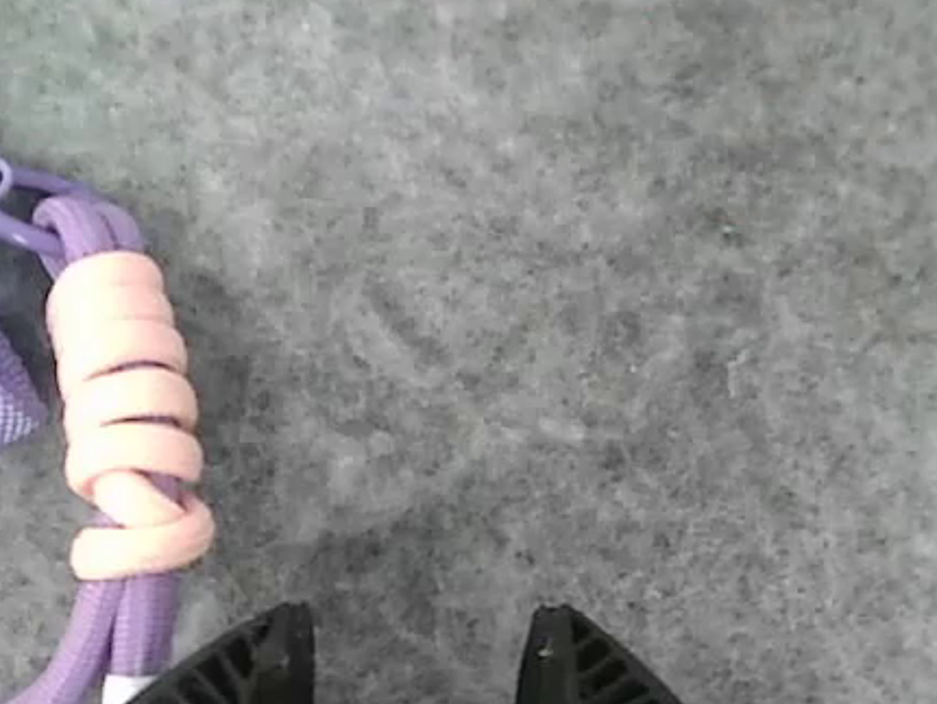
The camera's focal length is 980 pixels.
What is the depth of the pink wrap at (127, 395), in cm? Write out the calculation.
True size ≈ 4.0 cm
Edge pixels: (114, 253), (145, 572)
Size in the image = √((145 - 114)² + (572 - 253)²) = 321 px
Distance from the camera = focal length × true size / size in the image = 980 × 4.0 / 321 = 12.2 cm
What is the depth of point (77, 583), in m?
0.135
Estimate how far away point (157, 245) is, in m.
0.141
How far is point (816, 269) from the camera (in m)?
0.144
